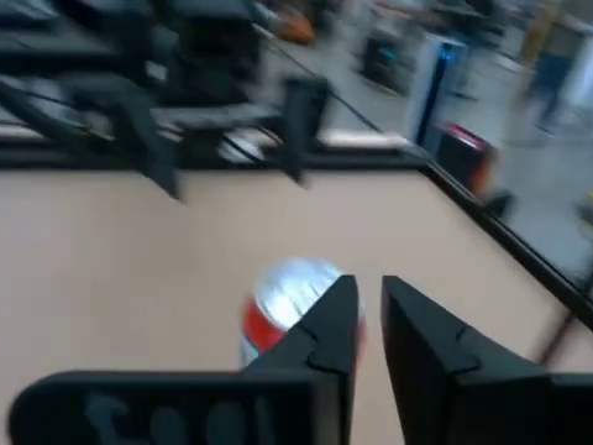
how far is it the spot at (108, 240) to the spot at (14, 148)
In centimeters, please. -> 20.5 cm
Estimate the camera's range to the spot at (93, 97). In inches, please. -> 9.9 in
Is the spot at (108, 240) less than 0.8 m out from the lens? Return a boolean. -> True
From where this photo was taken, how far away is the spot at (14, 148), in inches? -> 20.0 in
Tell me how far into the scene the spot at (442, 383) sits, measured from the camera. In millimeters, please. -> 61 mm
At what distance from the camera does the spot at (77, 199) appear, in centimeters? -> 46.6 cm
